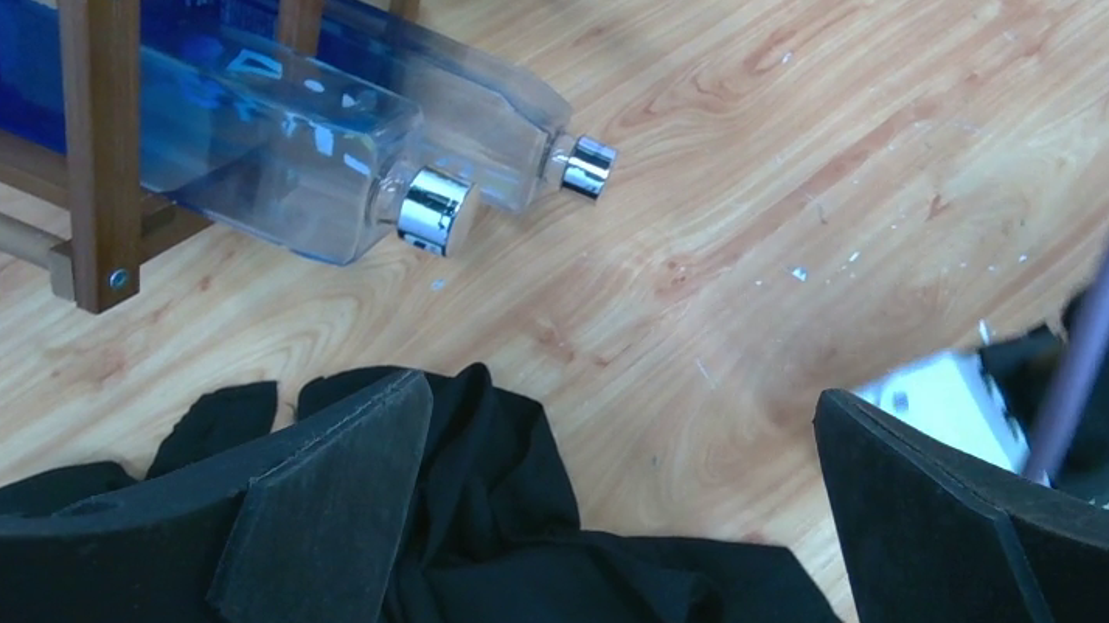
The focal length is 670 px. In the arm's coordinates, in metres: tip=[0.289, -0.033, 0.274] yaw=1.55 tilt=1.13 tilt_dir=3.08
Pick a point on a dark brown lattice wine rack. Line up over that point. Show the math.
Dark brown lattice wine rack: pixel (95, 118)
Spot straight below the gripper: (581, 453)
Offset right in the picture ≈ -0.160 m
Offset up in the picture ≈ 0.086 m
Picture right, in the arm's axes = (cos(yaw), sin(yaw)) = (cos(1.55), sin(1.55)) = (0.021, 1.000)
Picture up, in the arm's axes = (-sin(yaw), cos(yaw)) = (-1.000, 0.021)
Move = offset right × picture right + offset up × picture up = -0.160 × (0.021, 1.000) + 0.086 × (-1.000, 0.021) = (-0.089, -0.158) m
Goal = tip + move = (0.289, -0.033) + (-0.089, -0.158) = (0.200, -0.191) m
Length of the move = √((-0.089)² + (-0.158)²) = 0.181 m
Lined up already (within 0.02 m)? 0.181 ≥ 0.02, so no
